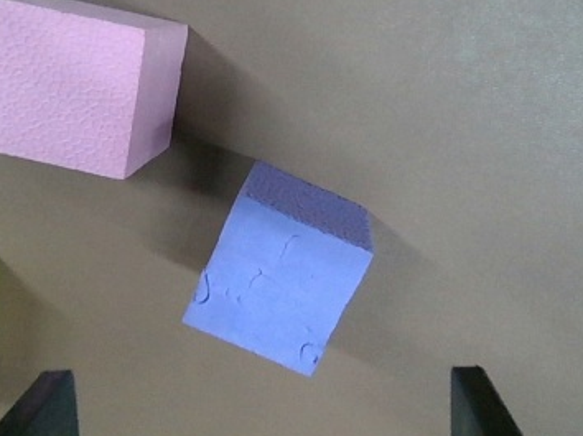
Splitting the image down the middle and listing items per half, on which half's list, left or right, does the purple block at column 81, row 84 appear?
Left.
For someone standing behind the camera and facing the same way, is the purple block at column 81, row 84 to their left or right of the light blue block at column 287, row 267?
Left.
